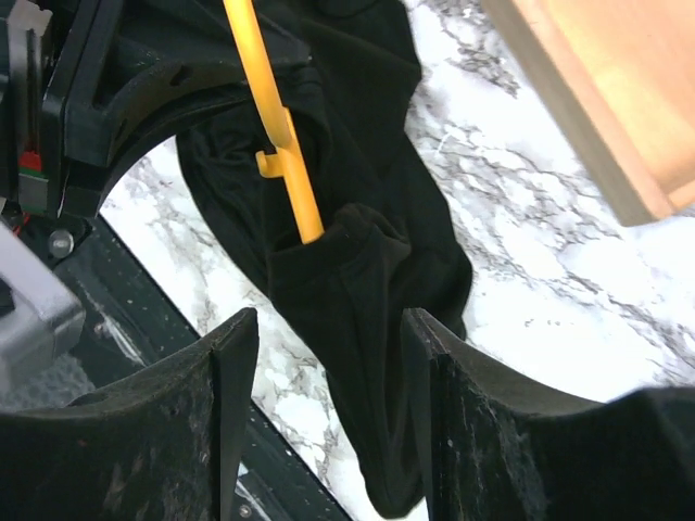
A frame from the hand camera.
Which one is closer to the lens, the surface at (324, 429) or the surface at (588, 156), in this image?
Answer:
surface at (588, 156)
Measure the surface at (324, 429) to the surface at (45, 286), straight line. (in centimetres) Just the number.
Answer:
34.7
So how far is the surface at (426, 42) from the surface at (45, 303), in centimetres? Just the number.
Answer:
38.9
